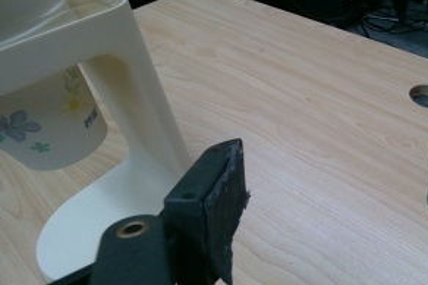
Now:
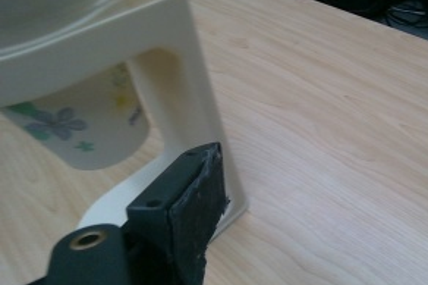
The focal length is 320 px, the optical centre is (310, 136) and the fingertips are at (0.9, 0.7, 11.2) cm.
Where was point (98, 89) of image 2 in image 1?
[50, 93]
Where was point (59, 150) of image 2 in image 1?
[15, 152]
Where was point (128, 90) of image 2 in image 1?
[80, 94]
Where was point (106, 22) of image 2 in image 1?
[54, 31]
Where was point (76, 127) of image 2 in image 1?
[31, 129]
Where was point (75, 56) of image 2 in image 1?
[23, 62]
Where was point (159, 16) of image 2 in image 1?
[104, 26]
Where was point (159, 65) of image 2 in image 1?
[110, 71]
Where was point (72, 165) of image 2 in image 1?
[29, 166]
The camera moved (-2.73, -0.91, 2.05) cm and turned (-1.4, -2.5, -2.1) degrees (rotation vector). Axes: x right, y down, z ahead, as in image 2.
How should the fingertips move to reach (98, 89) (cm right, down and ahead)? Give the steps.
In image 1: (50, 93)
Lens distortion: small
Without the rotation = (50, 93) rotated by (1.4, 2.5, 2.1) degrees = (73, 78)
Parallax in x = 73 - 98 = -25 px
Pixels from centre = 73 - 310 = -237 px
Depth = (focal length * move right - pixels from centre * move ahead) / parallax = (320 * (-2.73) - (-237) * 2.05) / (-25) = (-873.6 - (-485.85)) / (-25) = -387.75 / (-25) = 15.5 cm
Right of the camera = (x - centre x) * depth / focal length = (98 - 310) * 15.5 / 320 = -10.3 cm
Down from the camera = (y - centre y) * depth / focal length = (89 - 136) * 15.5 / 320 = -2.3 cm
From the fingertips = (right, down, depth) - fingertips = (-10.3, -2.3, 15.5) - (0.9, 0.7, 11.2) = (-11.2, -3.0, 4.3) cm
Between the fingers? no
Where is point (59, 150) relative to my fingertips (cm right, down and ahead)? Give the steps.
In image 1: (15, 152)
Lens distortion: small
Without the rotation = (15, 152) rotated by (1.4, 2.5, 2.1) degrees = (40, 134)
Parallax in x = 40 - 59 = -19 px
Pixels from centre = 40 - 310 = -270 px
Depth = (focal length * move right - pixels from centre * move ahead) / parallax = (320 * (-2.73) - (-270) * 2.05) / (-19) = (-873.6 - (-553.5)) / (-19) = -320.1 / (-19) = 16.8 cm
Right of the camera = (x - centre x) * depth / focal length = (59 - 310) * 16.8 / 320 = -13.2 cm
Down from the camera = (y - centre y) * depth / focal length = (150 - 136) * 16.8 / 320 = 0.7 cm
From the fingertips = (right, down, depth) - fingertips = (-13.2, 0.7, 16.8) - (0.9, 0.7, 11.2) = (-14.1, 0.0, 5.6) cm
Between the fingers? no
